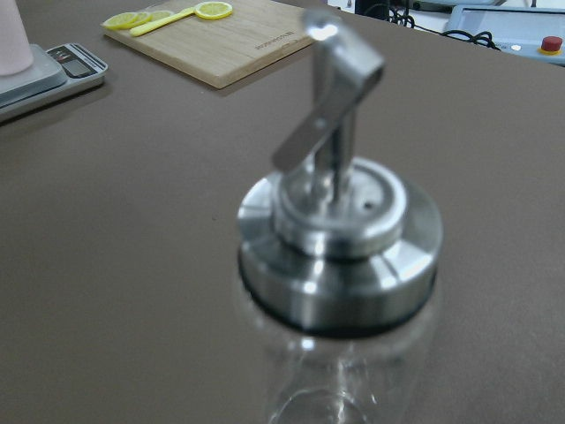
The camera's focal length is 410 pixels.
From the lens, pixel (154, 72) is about 563 millimetres away.
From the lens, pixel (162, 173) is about 395 millimetres away.
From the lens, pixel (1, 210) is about 376 millimetres away.
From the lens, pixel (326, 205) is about 189 millimetres away.
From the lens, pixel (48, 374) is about 254 millimetres away.
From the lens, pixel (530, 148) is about 375 millimetres away.
